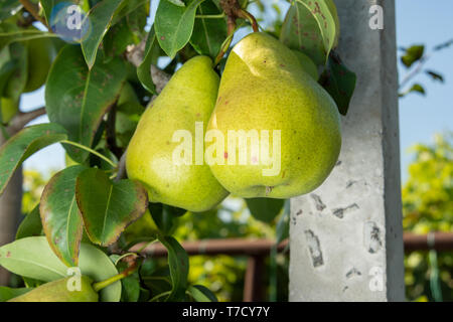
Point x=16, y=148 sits 494mm from the camera.
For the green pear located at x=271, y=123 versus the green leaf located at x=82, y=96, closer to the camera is the green pear.
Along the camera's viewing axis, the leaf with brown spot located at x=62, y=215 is 461mm out.
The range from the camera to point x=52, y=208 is 464mm.
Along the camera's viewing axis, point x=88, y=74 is 558mm out.
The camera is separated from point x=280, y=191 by 426mm.
